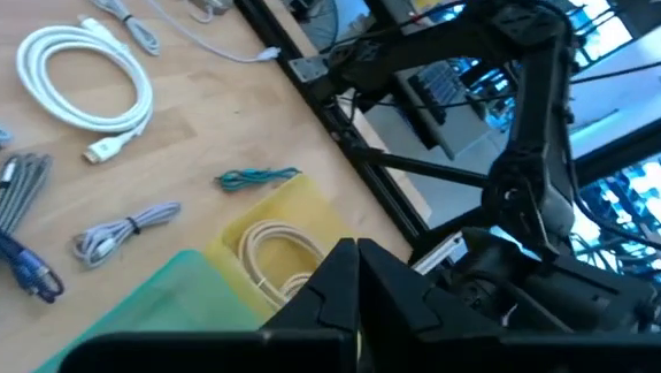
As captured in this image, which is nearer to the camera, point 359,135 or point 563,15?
point 563,15

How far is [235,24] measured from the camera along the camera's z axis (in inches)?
26.52

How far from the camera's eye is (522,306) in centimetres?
27.8

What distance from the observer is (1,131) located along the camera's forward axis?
317 mm

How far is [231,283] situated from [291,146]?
0.32 m

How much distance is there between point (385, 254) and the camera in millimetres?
93

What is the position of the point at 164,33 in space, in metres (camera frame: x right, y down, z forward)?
(-0.242, -0.223, 0.533)

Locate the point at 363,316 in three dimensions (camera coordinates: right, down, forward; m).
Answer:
(0.008, 0.032, 0.091)

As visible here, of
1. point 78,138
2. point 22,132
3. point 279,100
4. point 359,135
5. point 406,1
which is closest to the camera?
point 22,132

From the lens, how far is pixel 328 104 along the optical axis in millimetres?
742

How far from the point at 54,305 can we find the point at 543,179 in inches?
16.37

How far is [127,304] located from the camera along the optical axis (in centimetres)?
33.0

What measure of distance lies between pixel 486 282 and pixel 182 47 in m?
0.51

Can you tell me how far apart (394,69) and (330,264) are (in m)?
0.59

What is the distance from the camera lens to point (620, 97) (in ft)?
11.80

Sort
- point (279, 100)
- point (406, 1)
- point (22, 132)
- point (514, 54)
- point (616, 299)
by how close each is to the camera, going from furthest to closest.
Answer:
point (406, 1), point (279, 100), point (514, 54), point (22, 132), point (616, 299)

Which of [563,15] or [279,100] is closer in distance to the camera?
[563,15]

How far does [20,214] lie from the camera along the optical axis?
0.976 ft

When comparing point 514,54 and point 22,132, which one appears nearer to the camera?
point 22,132

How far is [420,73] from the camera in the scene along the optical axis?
103.0 centimetres

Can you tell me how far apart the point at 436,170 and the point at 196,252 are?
47.5 centimetres

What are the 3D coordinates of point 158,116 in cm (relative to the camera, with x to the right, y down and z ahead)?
(-21.5, -8.7, 45.5)

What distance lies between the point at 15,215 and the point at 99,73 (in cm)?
20.4
